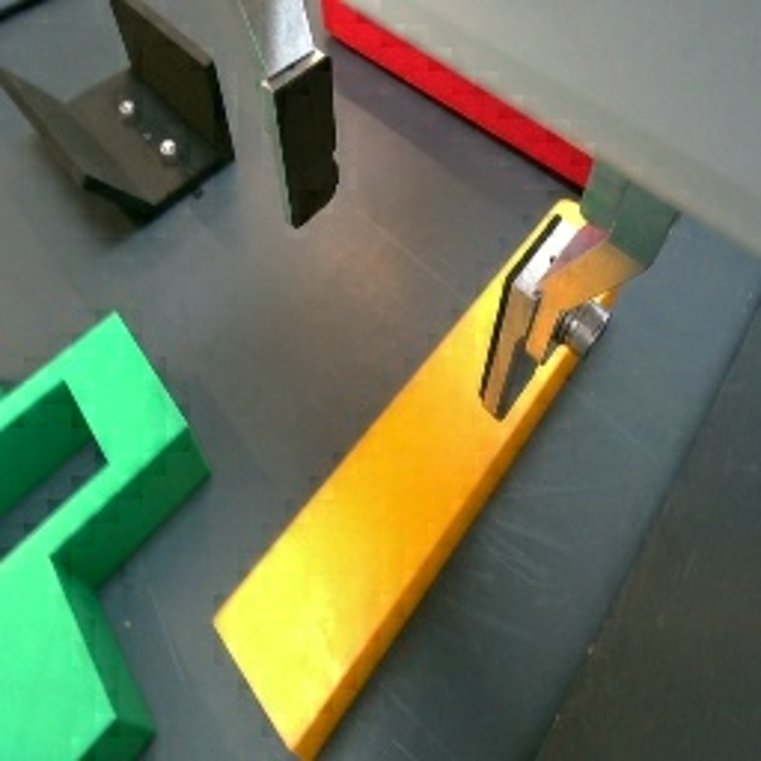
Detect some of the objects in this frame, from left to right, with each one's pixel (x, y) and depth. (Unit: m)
- green plastic block: [66, 685], 0.136 m
- black metal bracket: [141, 138], 0.299 m
- yellow rectangular block: [316, 613], 0.138 m

